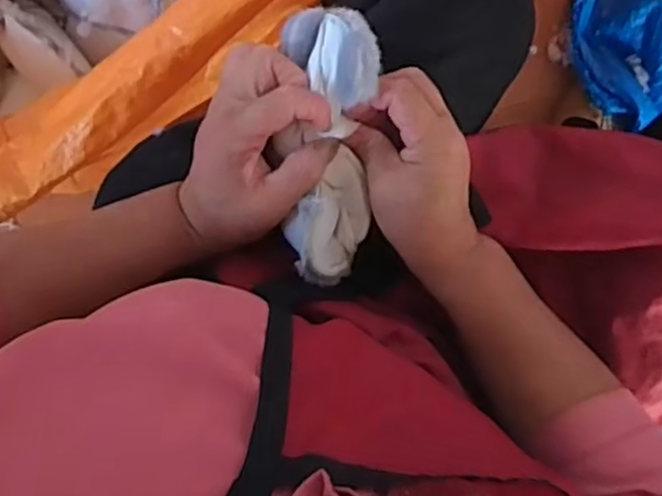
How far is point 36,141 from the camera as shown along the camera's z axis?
660mm

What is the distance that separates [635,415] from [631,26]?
606 millimetres

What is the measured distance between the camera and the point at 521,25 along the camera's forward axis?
503 mm

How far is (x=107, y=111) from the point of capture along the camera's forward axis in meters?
0.60

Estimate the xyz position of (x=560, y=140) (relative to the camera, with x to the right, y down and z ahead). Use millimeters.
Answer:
(182, -85, 546)

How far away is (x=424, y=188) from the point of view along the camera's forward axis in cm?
42.3

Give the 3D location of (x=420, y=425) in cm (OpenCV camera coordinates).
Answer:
(4.1, 8.1, 32.4)

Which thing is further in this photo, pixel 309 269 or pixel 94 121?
pixel 94 121

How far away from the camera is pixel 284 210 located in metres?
0.42

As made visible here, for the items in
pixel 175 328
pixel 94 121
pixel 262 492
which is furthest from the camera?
pixel 94 121

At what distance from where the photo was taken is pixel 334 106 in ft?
1.42

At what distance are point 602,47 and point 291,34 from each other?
586mm

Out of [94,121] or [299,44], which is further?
[94,121]

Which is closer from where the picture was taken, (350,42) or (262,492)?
(262,492)

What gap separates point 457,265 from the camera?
0.43m

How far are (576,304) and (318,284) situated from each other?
0.690ft

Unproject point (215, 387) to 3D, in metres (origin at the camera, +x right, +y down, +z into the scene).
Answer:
(-0.047, 0.057, 0.294)

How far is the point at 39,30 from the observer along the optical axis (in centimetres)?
78.7

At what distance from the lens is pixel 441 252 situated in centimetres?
42.9

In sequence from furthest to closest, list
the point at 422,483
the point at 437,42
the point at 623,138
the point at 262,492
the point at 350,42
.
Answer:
the point at 623,138 > the point at 437,42 > the point at 350,42 > the point at 422,483 > the point at 262,492

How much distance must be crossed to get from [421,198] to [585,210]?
0.15m

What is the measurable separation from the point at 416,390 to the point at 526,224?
214 millimetres

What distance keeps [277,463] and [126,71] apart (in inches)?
17.01
